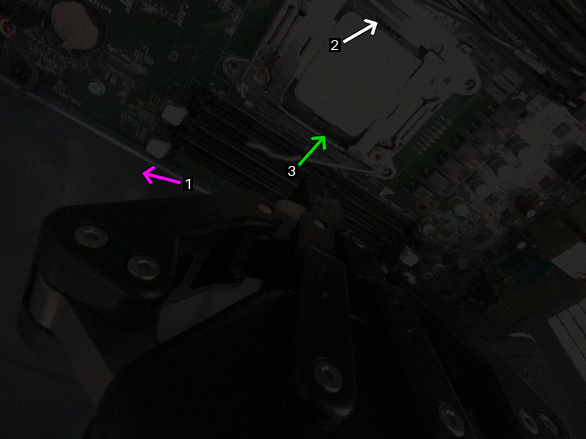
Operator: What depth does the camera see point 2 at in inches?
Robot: Point 2 sits about 5.9in away.
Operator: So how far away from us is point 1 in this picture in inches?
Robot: That's 7.3in.
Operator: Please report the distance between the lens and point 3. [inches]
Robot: I'd estimate 7.1in.
